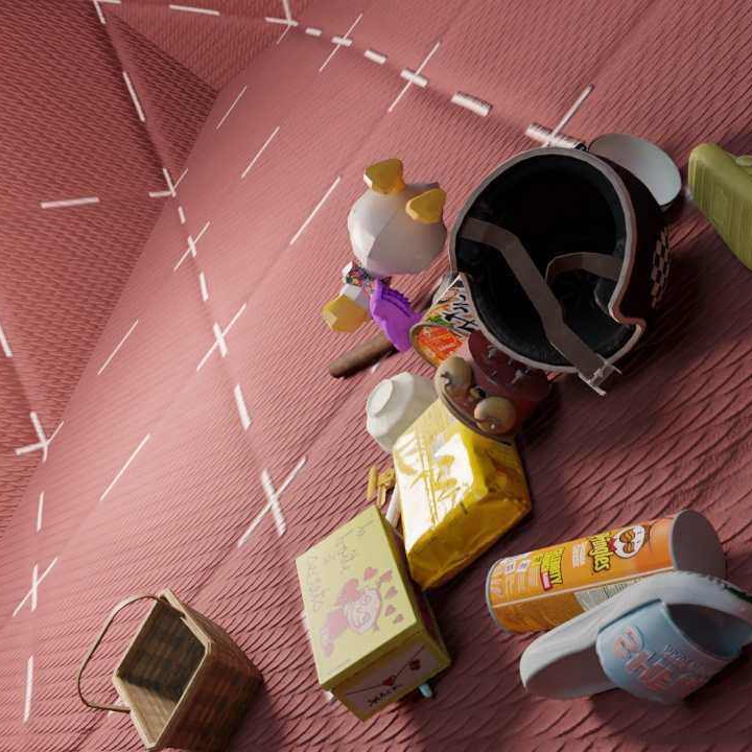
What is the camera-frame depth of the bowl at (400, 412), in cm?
129.4
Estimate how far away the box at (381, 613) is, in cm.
105.8
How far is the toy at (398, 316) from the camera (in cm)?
132.4
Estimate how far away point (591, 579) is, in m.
0.814
